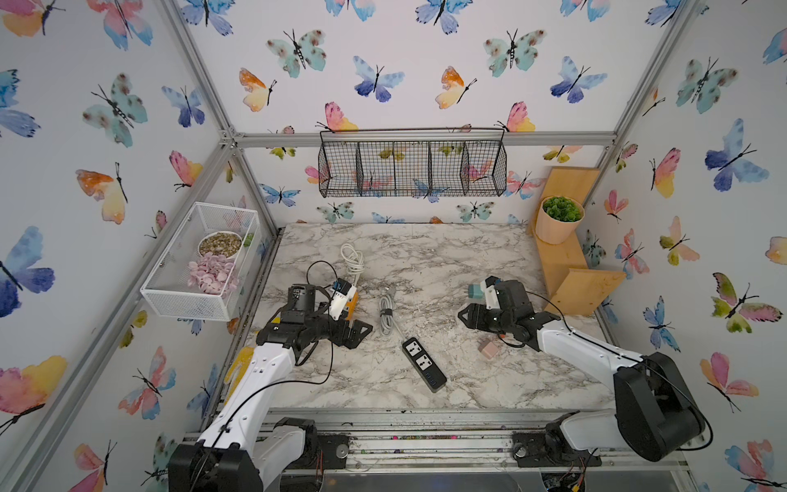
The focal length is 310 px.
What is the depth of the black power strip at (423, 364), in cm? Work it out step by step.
Edges: (403, 340), (443, 388)
Physical size: about 16.9 cm
Size in pixels = sqrt((443 - 403)^2 + (388 - 340)^2) = 62 px
Distance = focal length * physical size / size in pixels = 310 * 16.9 / 62 = 84.5 cm
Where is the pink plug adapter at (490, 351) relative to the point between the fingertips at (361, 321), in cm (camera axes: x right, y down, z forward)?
36.1, 10.4, 8.9
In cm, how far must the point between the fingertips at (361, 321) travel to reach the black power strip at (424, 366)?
22.3
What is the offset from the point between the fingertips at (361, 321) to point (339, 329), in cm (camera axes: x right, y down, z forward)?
-3.7, -0.1, -9.9
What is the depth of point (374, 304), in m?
1.020
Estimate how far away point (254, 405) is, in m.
0.455
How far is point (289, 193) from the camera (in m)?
1.146
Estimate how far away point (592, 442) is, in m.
0.577
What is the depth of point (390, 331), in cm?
95.0
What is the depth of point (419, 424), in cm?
81.7
